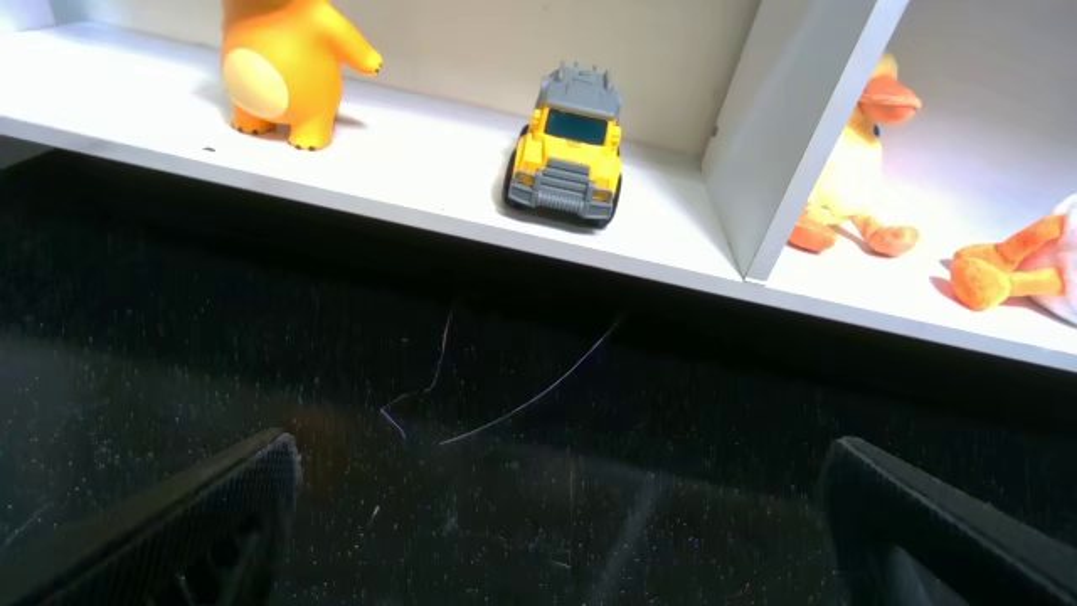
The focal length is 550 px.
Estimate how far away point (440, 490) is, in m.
0.258
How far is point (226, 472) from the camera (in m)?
0.083
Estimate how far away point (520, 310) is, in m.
0.386
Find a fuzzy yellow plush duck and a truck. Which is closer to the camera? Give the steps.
Fuzzy yellow plush duck: at (850, 191), depth: about 33.6 cm
Truck: at (562, 175), depth: about 26.9 cm
Compare the depths: 26.9 < 33.6
Closer to the camera: truck
